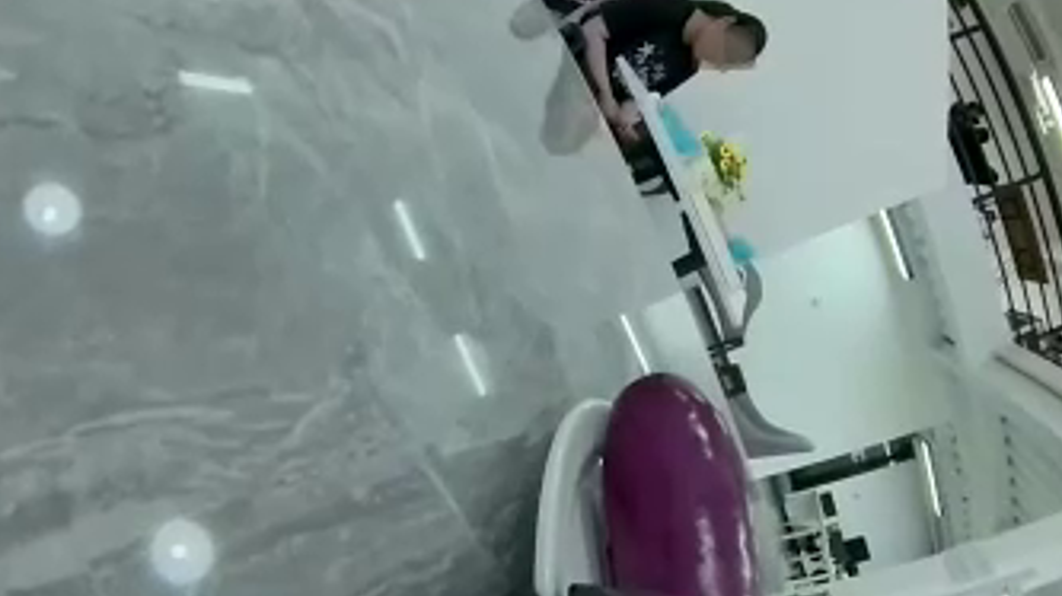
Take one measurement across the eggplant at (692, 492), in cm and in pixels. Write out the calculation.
Real size: about 4.4 cm
Edge pixels: (604, 496), (748, 490)
Apparent size = sqrt((748 - 604)^2 + (496 - 490)^2) = 144 px
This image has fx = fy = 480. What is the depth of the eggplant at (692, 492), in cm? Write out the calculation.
Depth = focal length * real size / apparent size = 480 * 4.4 / 144 = 14.7 cm
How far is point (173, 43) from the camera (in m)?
0.082
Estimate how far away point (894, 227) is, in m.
4.200
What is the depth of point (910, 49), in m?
2.126
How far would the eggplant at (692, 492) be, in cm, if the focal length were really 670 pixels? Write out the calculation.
Depth = focal length * real size / apparent size = 670 * 4.4 / 144 = 20.5 cm
